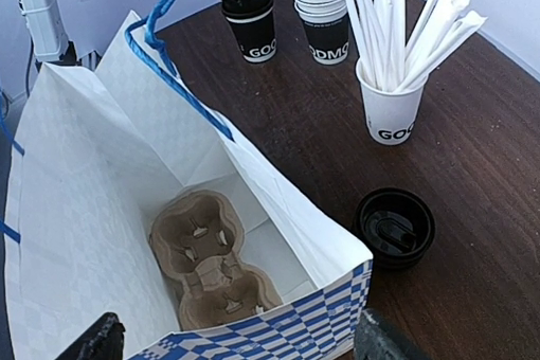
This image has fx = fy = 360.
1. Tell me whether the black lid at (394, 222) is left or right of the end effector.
right
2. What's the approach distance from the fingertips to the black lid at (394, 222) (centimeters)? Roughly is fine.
23cm
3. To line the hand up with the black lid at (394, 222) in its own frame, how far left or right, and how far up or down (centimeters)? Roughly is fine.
right by 17cm; down by 14cm
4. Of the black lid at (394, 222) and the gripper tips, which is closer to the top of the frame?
the black lid at (394, 222)
